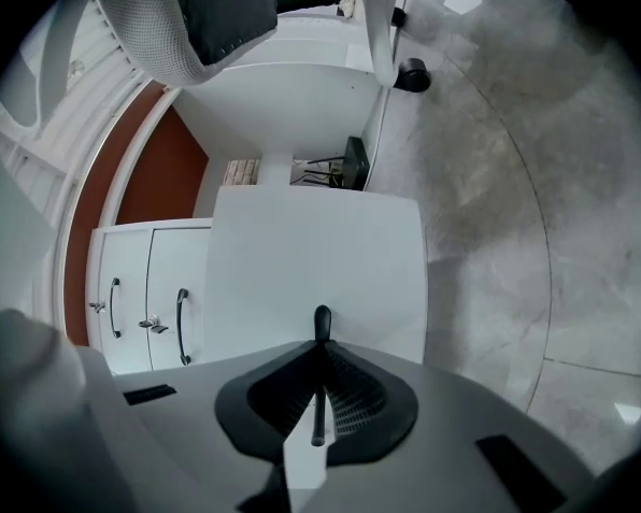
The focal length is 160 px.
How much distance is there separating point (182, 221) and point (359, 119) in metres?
0.648

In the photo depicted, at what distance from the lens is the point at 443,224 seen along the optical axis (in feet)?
0.684

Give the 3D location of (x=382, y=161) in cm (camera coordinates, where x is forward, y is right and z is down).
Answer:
(41.3, 17.5, -27.1)

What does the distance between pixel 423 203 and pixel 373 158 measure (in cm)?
29.4

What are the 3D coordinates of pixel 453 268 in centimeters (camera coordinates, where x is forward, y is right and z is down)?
(18.7, 18.3, 1.5)

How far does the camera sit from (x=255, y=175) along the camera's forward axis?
958 mm

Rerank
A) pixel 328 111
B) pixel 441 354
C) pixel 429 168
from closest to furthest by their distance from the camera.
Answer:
pixel 441 354, pixel 429 168, pixel 328 111

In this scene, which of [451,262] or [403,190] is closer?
[451,262]

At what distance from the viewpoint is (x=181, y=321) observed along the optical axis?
0.184 meters

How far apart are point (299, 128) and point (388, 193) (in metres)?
0.455

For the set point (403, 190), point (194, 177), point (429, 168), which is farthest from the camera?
point (194, 177)

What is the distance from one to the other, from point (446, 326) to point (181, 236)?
410mm

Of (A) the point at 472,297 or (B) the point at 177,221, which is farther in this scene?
(B) the point at 177,221

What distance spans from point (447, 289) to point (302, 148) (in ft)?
2.475

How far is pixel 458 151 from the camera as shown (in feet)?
0.535

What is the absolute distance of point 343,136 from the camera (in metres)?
0.584

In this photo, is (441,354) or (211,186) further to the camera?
(211,186)

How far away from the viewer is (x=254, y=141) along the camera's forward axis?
23.52 inches

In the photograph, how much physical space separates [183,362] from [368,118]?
820 mm

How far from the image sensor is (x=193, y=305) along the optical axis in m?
0.189

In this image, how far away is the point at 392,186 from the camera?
1.207 ft

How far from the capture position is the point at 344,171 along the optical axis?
68.8 cm

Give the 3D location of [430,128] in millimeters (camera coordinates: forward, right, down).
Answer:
(208, 189, -223)
